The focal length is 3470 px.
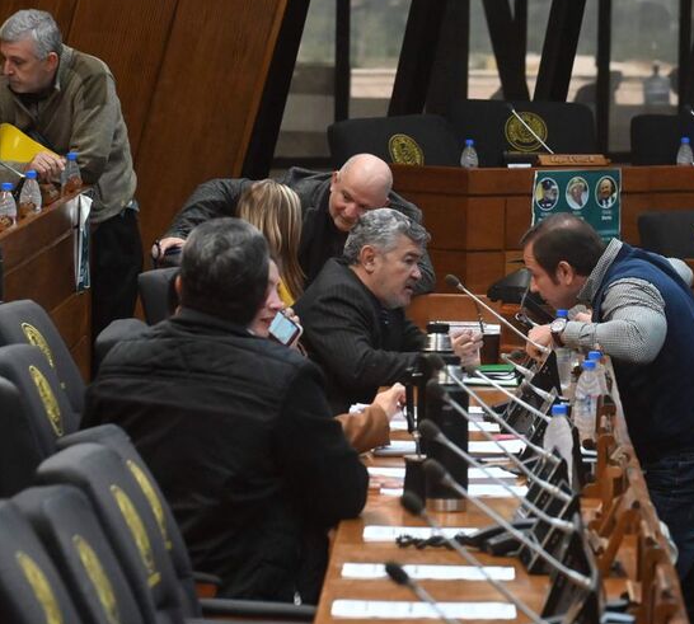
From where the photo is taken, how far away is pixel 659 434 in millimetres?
9107

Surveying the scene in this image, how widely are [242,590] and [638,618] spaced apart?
5.10 ft

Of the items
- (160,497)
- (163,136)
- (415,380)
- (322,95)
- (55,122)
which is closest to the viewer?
(160,497)

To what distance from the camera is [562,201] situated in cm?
1703

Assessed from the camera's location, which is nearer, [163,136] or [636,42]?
[163,136]

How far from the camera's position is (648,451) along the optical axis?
9.14 m

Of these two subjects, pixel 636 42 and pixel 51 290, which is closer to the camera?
pixel 51 290

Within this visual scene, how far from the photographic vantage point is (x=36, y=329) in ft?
27.6

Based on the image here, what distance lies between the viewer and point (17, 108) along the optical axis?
42.3 feet

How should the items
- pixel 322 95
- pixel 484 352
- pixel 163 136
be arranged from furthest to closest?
pixel 322 95
pixel 163 136
pixel 484 352

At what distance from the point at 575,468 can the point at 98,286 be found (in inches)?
265

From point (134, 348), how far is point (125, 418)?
0.16 m

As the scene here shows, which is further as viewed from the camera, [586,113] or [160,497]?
[586,113]

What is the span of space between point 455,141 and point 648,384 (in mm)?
9471

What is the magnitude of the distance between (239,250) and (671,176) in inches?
453

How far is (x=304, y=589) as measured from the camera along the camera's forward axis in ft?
23.1

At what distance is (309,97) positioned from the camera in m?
22.0

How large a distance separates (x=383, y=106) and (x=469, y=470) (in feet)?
47.9

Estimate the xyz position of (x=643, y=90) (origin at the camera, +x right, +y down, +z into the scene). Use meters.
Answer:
(2.09, -1.55, 24.38)

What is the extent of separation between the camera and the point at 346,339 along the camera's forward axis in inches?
373

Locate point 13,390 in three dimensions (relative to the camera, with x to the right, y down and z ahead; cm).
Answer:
(-61, 14, 639)

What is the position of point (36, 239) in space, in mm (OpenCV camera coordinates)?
(-974, -227, 10878)

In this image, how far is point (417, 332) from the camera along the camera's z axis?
10.4 meters
